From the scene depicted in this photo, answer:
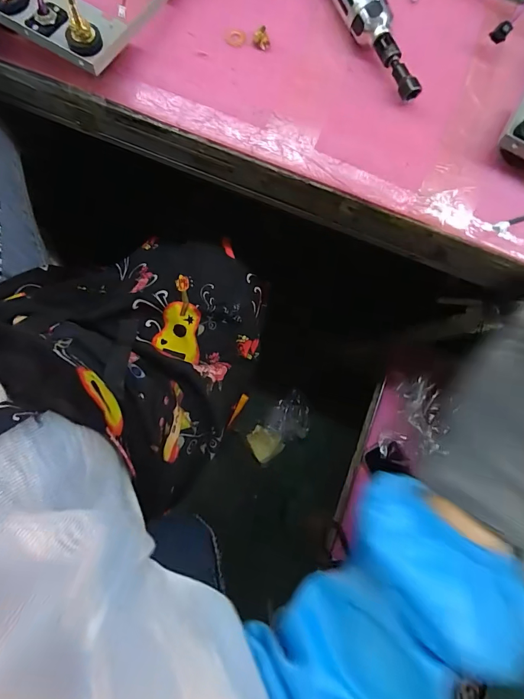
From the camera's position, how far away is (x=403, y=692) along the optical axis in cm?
22.0

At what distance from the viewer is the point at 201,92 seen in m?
0.35

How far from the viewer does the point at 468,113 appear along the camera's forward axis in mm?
352

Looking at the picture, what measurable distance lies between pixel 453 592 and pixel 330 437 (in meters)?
0.85

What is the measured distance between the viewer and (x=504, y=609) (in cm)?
21.1

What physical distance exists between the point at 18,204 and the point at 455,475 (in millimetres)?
554

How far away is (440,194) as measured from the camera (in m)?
0.35

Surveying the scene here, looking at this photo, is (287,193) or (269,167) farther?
(287,193)

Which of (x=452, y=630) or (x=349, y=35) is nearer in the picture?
(x=452, y=630)

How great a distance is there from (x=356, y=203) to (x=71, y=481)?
1.098 feet

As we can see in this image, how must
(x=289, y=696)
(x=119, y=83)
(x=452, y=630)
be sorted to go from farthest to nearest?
(x=119, y=83)
(x=289, y=696)
(x=452, y=630)

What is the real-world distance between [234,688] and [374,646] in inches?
3.16

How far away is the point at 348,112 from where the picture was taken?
13.74 inches

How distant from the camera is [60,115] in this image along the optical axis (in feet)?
1.33

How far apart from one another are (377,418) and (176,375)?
421 millimetres

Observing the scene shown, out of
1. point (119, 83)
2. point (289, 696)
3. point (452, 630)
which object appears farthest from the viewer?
point (119, 83)

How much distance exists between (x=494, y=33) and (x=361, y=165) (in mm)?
185

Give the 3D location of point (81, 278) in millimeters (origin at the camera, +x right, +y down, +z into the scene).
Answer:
(-262, -106, 523)

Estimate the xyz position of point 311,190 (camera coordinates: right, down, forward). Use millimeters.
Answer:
(50, -164, 360)

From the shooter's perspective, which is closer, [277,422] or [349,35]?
[349,35]

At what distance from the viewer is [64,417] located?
0.26m

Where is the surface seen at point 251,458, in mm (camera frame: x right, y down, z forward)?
(-32, 293, 1083)

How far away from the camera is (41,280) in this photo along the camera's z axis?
482 millimetres
